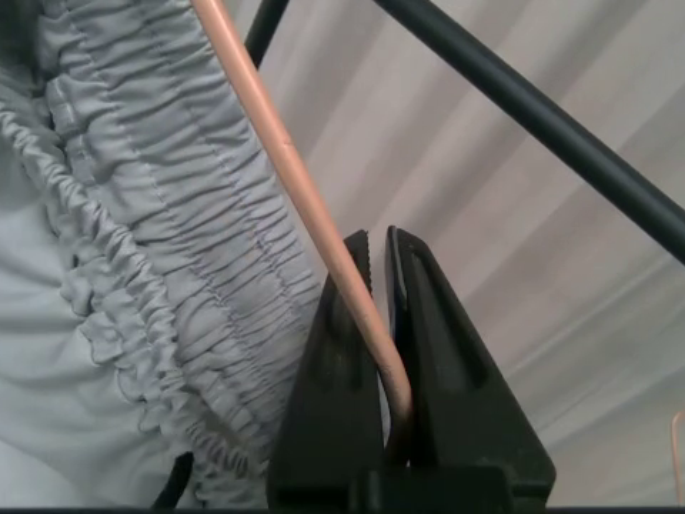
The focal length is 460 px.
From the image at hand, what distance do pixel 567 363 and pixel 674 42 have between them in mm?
612

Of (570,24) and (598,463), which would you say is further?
(598,463)

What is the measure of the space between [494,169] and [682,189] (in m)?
0.314

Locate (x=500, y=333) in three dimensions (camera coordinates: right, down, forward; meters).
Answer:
(0.351, 0.170, 1.031)

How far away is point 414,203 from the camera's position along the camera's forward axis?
1044 mm

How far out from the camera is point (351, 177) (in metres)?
1.120

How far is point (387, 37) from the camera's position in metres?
0.958

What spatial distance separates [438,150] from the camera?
97.8 centimetres

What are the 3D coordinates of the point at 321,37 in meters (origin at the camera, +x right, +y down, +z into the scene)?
(-0.047, -0.499, 1.048)

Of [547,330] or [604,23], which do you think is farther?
[547,330]

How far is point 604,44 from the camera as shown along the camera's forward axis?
756 millimetres

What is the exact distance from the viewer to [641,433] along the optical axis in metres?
0.925

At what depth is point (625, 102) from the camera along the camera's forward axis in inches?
30.10

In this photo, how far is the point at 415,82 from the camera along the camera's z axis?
95.4 centimetres

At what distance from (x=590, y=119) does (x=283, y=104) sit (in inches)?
27.22

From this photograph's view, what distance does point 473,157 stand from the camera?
37.05 inches

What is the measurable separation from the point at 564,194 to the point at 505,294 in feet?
0.804

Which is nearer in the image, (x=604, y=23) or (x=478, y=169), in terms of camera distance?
(x=604, y=23)

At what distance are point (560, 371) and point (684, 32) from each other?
2.141 ft

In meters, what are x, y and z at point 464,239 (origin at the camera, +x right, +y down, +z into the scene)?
(0.265, -0.039, 1.010)

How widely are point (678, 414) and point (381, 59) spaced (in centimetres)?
91.9
